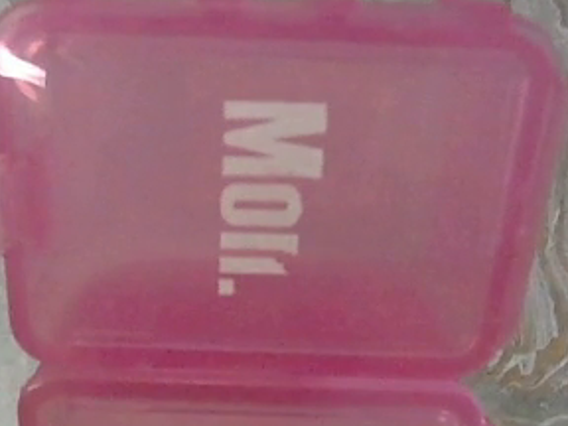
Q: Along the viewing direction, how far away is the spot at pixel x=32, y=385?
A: 6 cm
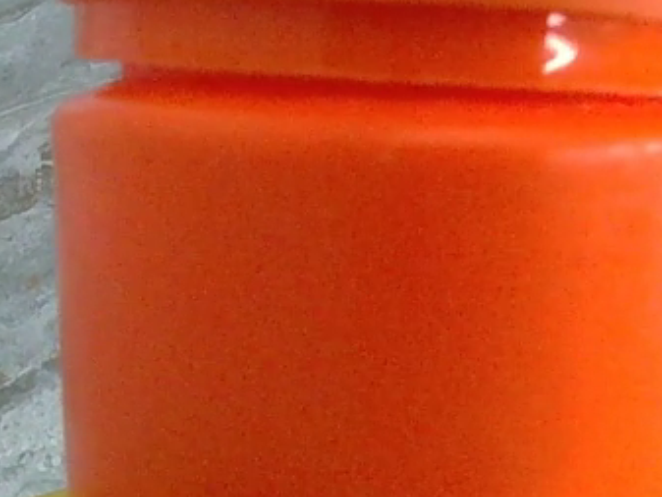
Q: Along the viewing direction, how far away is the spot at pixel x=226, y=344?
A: 5 cm
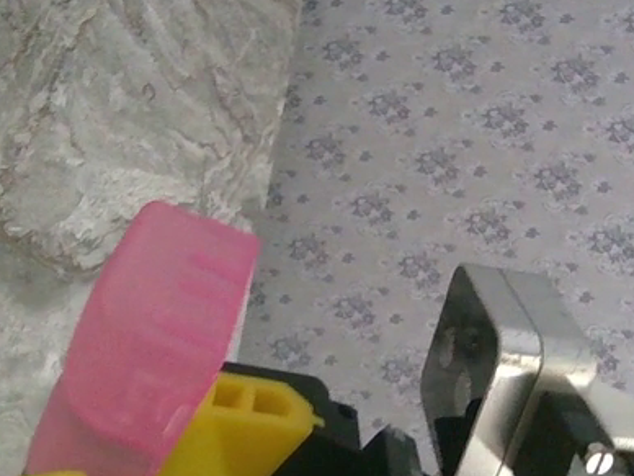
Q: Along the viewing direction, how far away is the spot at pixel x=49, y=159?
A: 38 cm
